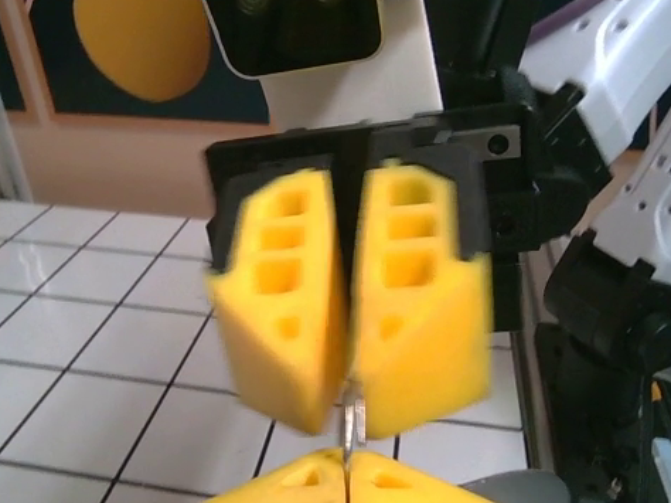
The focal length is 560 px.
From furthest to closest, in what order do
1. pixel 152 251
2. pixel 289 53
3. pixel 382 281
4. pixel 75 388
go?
pixel 152 251 → pixel 75 388 → pixel 289 53 → pixel 382 281

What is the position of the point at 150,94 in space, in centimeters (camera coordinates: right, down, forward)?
(-24.2, -20.6, 74.1)

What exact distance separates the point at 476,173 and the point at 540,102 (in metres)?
0.159

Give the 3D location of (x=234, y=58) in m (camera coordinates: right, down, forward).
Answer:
(-0.027, -0.050, 0.149)

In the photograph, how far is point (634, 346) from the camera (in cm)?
36.4

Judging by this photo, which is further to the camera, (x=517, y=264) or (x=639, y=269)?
(x=639, y=269)

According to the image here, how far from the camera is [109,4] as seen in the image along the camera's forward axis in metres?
0.692

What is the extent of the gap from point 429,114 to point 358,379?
3.87 inches

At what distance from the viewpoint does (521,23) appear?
0.762ft

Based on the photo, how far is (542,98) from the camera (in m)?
0.267

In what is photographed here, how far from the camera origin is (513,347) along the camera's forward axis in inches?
20.73

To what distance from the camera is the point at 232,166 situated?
0.534 ft

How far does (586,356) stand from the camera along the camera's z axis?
0.414 meters

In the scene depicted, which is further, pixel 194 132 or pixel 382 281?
pixel 194 132

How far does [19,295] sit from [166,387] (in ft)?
0.767

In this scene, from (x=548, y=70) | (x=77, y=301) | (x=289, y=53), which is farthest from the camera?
(x=77, y=301)

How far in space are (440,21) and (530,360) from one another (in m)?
0.380

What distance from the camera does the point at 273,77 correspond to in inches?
6.40

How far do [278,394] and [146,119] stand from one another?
0.728 meters

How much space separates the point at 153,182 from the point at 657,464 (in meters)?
0.685

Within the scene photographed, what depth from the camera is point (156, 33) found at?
70.0 centimetres

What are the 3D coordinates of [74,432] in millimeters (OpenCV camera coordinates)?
(-207, 144, 436)
